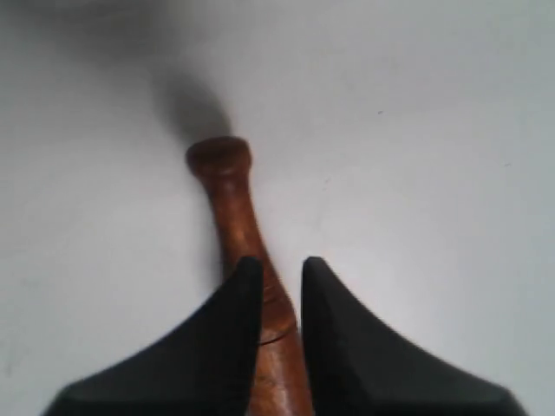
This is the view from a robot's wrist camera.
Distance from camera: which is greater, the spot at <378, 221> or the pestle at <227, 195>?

I think the spot at <378, 221>.

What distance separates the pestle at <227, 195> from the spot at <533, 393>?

Roughly 8.5 inches.

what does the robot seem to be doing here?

picking up a brown wooden stick-like object

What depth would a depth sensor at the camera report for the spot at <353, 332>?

About 3.0 inches from the camera.

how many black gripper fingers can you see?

there are two black gripper fingers.

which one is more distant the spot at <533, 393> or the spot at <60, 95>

I think the spot at <533, 393>.

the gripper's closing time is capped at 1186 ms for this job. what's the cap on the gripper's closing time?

the closing time is capped at 1186 ms.

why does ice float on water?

ice floats because it's less dense than liquid water.

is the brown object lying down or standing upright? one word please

lying

